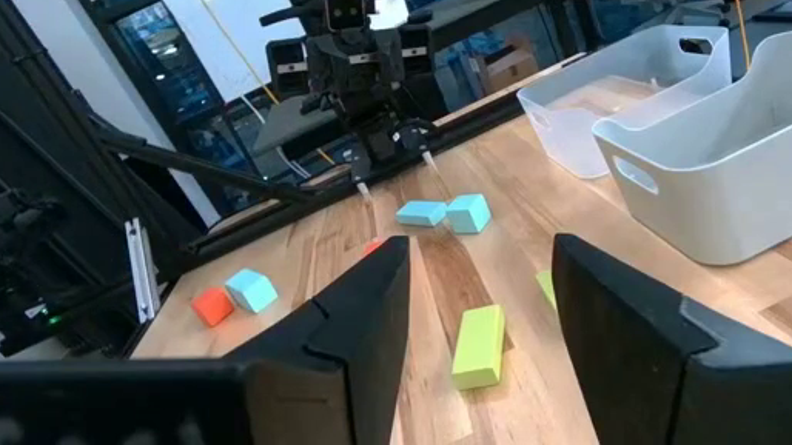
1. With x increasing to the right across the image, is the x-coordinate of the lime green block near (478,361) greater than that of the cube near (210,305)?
Yes
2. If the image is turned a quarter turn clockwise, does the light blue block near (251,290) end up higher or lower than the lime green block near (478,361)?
Higher
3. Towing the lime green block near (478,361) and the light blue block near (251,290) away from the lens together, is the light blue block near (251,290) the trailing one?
No
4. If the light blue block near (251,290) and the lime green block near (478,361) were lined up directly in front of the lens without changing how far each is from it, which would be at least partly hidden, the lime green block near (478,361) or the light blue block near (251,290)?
The light blue block
